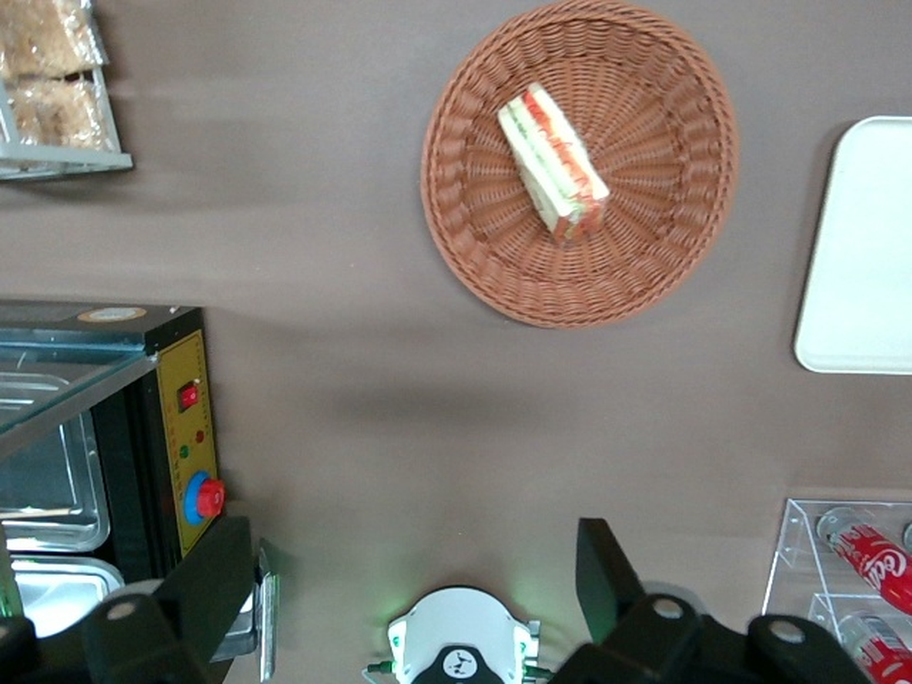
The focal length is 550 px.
Which lateral direction should the end effector move to get clear of the basket seen at x=470, y=242?
(1) left
(2) right
(1)
In the photo, does the sandwich sit to the right or to the left of the fingertips?
(1) right
(2) left
(1)
